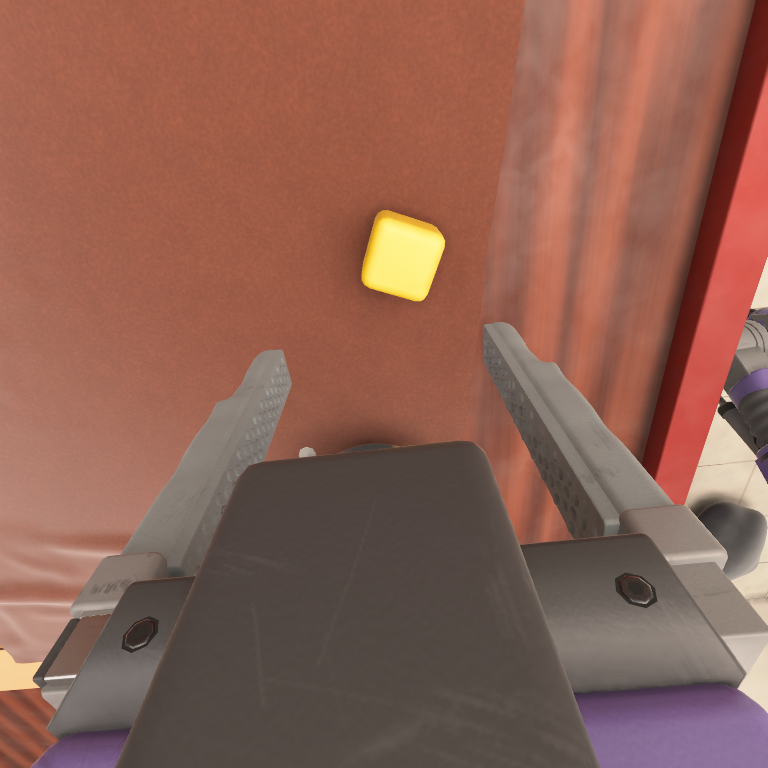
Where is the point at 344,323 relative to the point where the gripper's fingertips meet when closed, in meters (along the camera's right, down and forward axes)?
(-0.034, -0.040, 0.185)

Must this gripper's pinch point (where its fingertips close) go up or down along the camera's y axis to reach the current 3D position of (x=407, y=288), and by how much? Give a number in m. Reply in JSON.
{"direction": "up", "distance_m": 0.055}

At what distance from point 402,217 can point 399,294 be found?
0.054 metres

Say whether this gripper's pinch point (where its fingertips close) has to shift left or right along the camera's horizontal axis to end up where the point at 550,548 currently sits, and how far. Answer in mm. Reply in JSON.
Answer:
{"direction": "right", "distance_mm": 24}

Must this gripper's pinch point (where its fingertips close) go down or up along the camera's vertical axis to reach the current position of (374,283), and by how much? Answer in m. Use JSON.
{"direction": "up", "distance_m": 0.058}

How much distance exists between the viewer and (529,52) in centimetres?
26.6

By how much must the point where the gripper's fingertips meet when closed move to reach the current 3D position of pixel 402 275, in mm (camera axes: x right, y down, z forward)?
(13, -63, 114)

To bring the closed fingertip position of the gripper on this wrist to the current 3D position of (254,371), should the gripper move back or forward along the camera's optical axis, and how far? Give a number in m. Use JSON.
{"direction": "back", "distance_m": 0.019}

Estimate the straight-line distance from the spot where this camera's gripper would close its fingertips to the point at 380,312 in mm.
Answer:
187

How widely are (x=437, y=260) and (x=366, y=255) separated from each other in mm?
49

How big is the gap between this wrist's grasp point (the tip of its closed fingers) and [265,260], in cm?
20.3

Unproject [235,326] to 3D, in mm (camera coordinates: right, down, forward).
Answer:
(-129, -50, 353)

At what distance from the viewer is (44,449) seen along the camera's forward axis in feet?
1.367

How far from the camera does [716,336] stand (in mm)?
340

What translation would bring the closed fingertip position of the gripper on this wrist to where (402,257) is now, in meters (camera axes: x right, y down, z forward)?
(0.012, -0.074, 0.108)

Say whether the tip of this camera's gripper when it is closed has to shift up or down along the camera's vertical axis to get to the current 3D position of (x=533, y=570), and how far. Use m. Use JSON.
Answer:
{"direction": "down", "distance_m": 0.038}

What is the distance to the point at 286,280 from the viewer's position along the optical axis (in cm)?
33.4

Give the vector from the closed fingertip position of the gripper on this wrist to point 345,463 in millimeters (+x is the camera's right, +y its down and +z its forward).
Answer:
(-5, 22, -119)

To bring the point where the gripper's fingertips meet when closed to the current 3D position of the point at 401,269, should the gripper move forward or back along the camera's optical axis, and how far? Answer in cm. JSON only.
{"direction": "forward", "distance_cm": 11.2}

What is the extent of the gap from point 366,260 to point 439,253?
0.165ft
